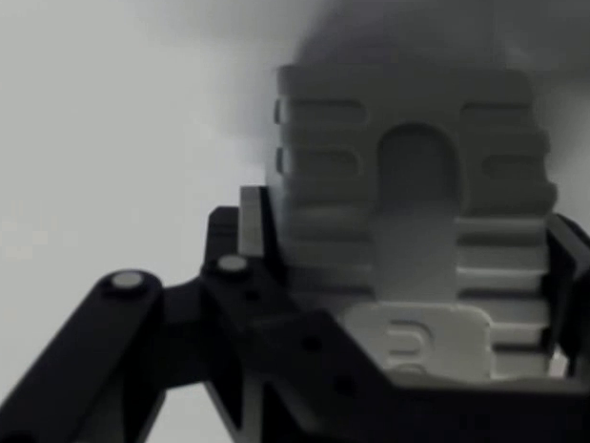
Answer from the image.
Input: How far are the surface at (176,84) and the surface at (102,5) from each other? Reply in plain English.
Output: Straight-line distance, the surface at (176,84) to the surface at (102,5): 30mm.
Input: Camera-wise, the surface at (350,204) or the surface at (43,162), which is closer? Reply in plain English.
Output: Comparing the surface at (350,204) with the surface at (43,162), the nearer to the camera is the surface at (350,204).
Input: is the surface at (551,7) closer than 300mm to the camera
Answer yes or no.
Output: yes
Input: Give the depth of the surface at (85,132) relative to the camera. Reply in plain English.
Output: Seen from the camera, the surface at (85,132) lies at a depth of 200mm.
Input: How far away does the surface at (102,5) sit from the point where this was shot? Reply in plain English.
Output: The camera depth at the surface at (102,5) is 185mm.
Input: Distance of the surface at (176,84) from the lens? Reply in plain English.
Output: The depth of the surface at (176,84) is 195mm.
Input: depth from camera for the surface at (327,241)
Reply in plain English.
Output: The surface at (327,241) sits 148mm from the camera.
